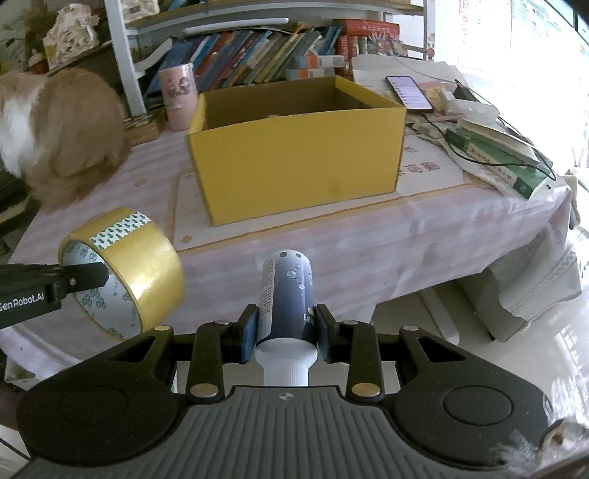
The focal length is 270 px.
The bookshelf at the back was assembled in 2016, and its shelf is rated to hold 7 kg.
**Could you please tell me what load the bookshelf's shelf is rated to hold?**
The shelf is rated to hold 7 kg.

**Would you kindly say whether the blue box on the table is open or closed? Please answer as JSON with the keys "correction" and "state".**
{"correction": "The box on the table is yellow, not blue.", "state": "open"}

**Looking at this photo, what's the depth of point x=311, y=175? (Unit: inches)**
11.6 in.

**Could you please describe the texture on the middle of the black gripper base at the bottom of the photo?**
Parallel raised ridges

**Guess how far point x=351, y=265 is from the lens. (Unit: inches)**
12.9 in.

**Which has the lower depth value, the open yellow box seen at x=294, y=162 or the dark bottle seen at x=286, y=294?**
The dark bottle.

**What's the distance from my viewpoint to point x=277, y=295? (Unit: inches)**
5.1 in.

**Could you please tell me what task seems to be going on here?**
Grippers are holding a bottle and a roll of tape, apparently to put them in the open box on the table.

